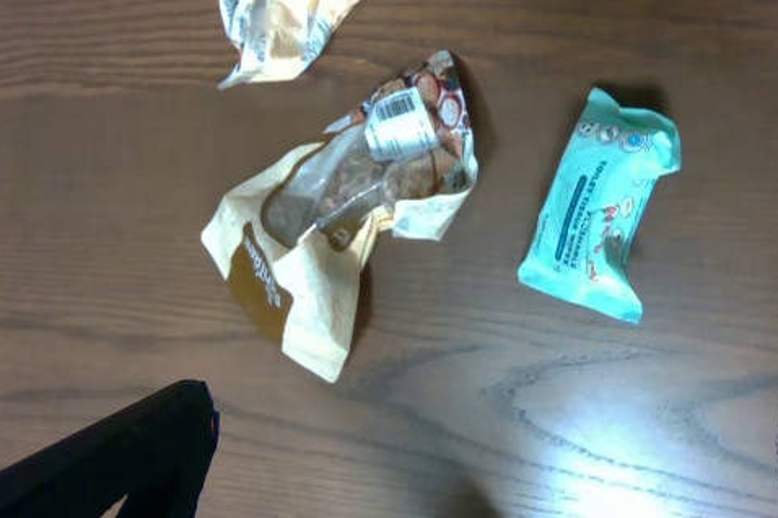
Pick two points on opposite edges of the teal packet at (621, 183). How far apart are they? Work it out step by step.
Real span: about 11.5 cm
Edge pixels: (575, 304), (650, 109)
Span in the image = sqrt((650 - 575)^2 + (304 - 109)^2) = 209 px
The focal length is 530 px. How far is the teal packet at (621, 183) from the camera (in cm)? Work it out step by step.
Depth = focal length * real span / span in the image = 530 * 11.5 / 209 = 29.2 cm
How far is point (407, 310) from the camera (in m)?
0.359
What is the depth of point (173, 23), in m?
0.397
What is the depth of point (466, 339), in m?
0.350
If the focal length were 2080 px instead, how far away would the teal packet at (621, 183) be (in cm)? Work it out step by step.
Depth = focal length * real span / span in the image = 2080 * 11.5 / 209 = 114.4 cm
